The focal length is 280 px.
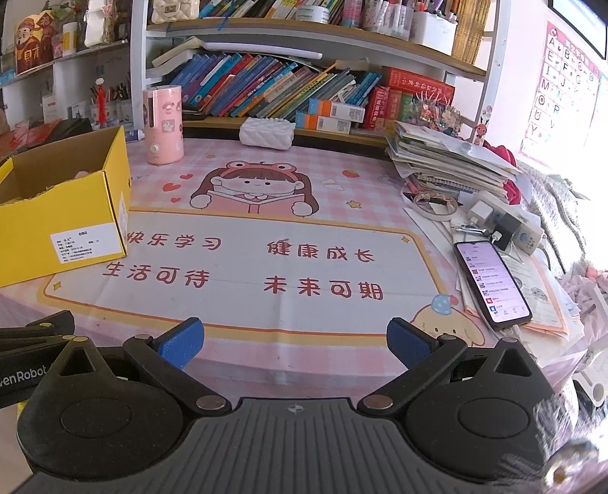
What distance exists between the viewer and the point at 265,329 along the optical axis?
0.855ft

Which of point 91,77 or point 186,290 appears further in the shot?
point 91,77

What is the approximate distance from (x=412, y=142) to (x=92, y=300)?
0.589 metres

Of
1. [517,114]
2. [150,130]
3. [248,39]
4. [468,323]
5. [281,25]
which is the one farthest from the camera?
[517,114]

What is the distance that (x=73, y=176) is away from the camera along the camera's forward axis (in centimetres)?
37.4

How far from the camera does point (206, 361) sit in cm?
22.6

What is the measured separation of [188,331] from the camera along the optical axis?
107mm

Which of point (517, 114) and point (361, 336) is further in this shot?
point (517, 114)

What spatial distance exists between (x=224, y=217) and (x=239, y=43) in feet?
1.692

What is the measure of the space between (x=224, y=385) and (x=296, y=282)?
141mm

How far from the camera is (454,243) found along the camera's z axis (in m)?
0.409

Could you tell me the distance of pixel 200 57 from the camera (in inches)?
24.29

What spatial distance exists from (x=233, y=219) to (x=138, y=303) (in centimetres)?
18.4

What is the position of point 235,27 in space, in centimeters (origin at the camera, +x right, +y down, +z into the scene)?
(-15.6, -60.1, 57.1)

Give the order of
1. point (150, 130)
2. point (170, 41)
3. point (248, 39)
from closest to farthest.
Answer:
point (150, 130), point (248, 39), point (170, 41)

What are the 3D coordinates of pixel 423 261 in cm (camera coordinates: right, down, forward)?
(18.4, 1.2, 37.1)

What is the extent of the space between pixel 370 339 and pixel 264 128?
52.3 centimetres

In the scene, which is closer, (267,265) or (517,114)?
(267,265)

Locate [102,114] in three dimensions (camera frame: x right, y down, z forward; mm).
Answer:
(-554, -402, 616)

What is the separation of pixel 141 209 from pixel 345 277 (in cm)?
32.0

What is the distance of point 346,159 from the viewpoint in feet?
2.113

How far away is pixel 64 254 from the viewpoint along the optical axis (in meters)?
0.260

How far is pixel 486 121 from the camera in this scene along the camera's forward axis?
580 mm
